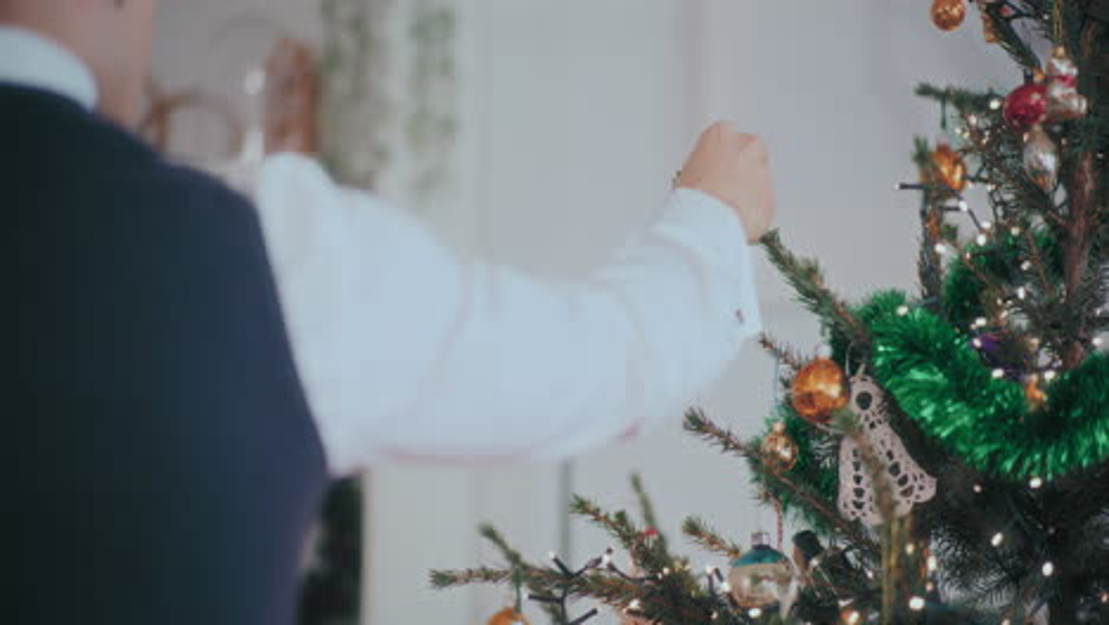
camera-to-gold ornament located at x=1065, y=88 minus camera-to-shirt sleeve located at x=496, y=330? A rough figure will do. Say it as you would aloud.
Thirteen inches.

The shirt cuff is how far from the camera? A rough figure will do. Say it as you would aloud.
Forty-eight inches.

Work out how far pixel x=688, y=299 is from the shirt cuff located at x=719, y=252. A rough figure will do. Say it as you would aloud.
Two inches.

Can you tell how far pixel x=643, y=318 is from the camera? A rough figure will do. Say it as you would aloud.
Forty-six inches.

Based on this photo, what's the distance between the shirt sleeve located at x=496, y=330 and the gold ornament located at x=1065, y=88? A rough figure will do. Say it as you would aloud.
Twenty-five inches.

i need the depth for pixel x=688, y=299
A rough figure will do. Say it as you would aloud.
Forty-seven inches.

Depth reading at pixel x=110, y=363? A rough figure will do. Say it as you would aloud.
Forty-one inches.

